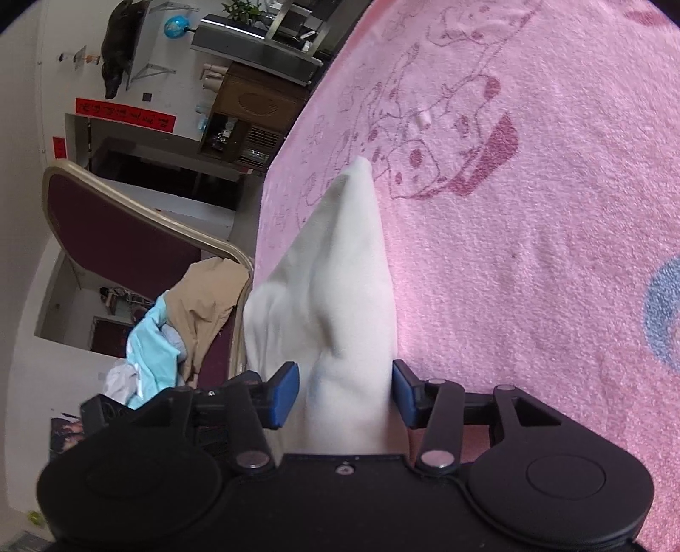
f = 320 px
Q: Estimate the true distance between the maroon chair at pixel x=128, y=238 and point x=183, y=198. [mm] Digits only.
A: 3404
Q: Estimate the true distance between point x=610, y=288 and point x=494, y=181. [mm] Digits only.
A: 73
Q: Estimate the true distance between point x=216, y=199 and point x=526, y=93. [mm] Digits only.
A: 4001
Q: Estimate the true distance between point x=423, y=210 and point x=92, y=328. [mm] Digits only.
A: 5777
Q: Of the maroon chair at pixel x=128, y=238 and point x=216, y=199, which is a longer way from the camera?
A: point x=216, y=199
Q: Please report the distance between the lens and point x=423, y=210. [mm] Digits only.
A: 166
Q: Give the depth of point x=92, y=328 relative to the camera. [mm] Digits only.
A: 3992
